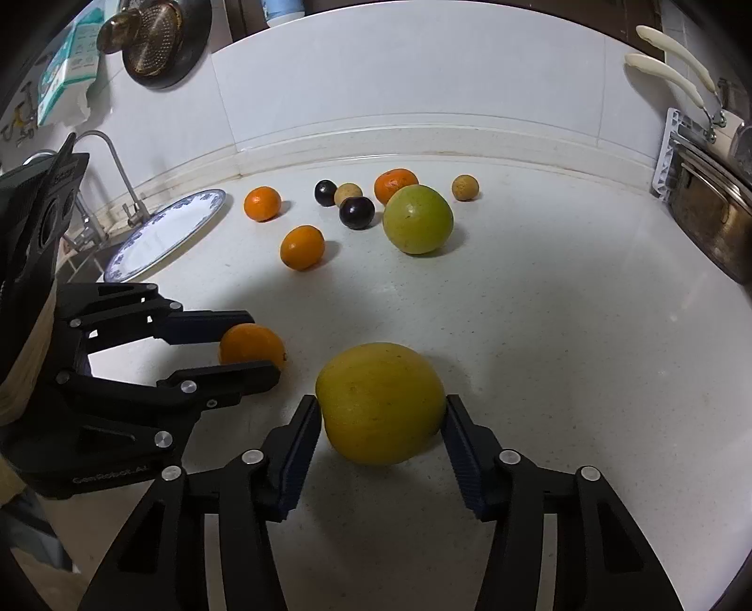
Select the object that is smaller in real life: the orange at [301, 249] or the green apple at [419, 219]. -> the orange
In this wrist-camera image, is the large yellow fruit at [379, 395] closer to the camera than the orange at [301, 249] or farther from it? -> closer
Hey, can you tell me if the large yellow fruit at [379, 395] is narrower than 10 cm? -> yes
